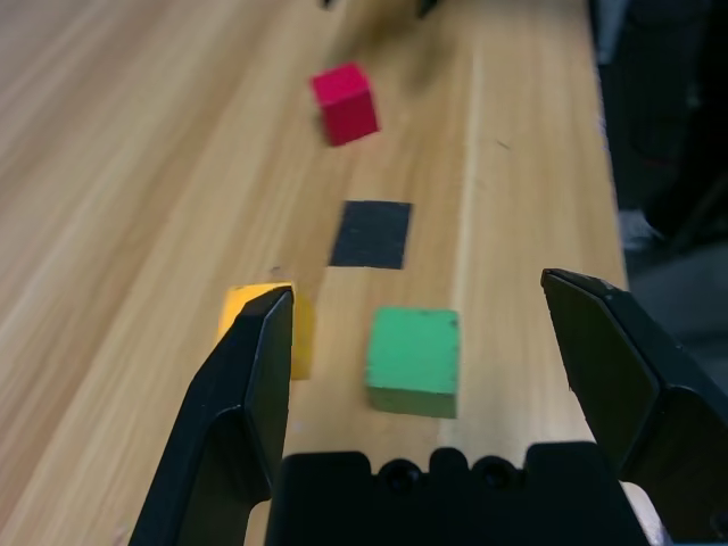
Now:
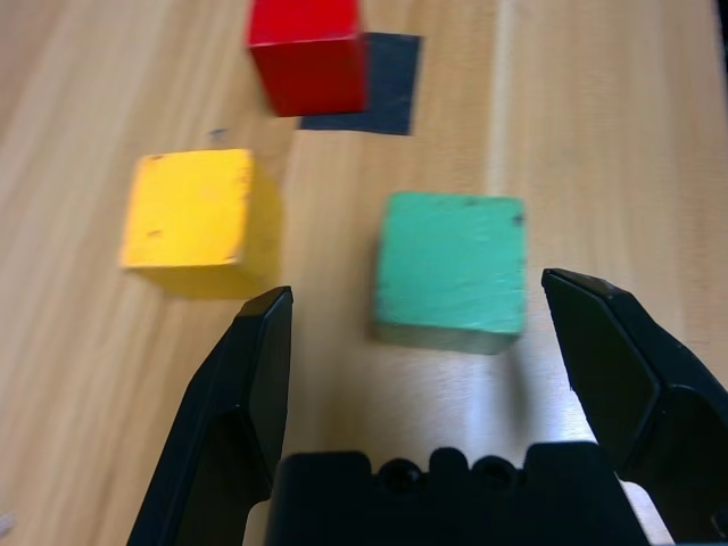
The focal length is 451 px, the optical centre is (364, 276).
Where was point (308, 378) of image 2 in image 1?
[326, 434]
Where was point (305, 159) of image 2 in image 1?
[331, 286]
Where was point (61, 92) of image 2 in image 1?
[176, 245]
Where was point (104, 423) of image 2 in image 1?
hidden
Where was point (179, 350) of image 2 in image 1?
hidden
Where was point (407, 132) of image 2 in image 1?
[400, 267]
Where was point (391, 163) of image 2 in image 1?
[389, 288]
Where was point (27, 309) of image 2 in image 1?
[144, 387]
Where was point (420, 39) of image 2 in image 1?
[411, 205]
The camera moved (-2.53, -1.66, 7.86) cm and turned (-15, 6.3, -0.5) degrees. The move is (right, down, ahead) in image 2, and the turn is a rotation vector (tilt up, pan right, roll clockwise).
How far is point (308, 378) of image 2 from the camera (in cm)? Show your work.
Match in image 1: (326, 434)
Lens distortion: small
Corrected for the turn = (326, 434) rotated by (15, -6.3, 0.5) degrees = (278, 311)
Disparity in y = 311 - 378 = -67 px
Pixels from centre = 311 - 276 = 35 px
Depth = (focal length · move down - pixels from centre · move ahead) / disparity = (451 · (-1.66) - 35 · 7.86) / (-67) = (-748.66 - 275.1) / (-67) = -1023.76 / (-67) = 15.3 cm
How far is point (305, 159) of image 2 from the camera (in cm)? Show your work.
Match in image 1: (331, 286)
Lens distortion: small
Corrected for the turn = (331, 286) rotated by (15, -6.3, 0.5) degrees = (279, 164)
Disparity in x = 279 - 305 = -26 px
Pixels from centre = 279 - 364 = -85 px
Depth = (focal length · move right - pixels from centre · move ahead) / disparity = (451 · (-2.53) - (-85) · 7.86) / (-26) = (-1141.03 - (-668.1)) / (-26) = -472.93 / (-26) = 18.2 cm
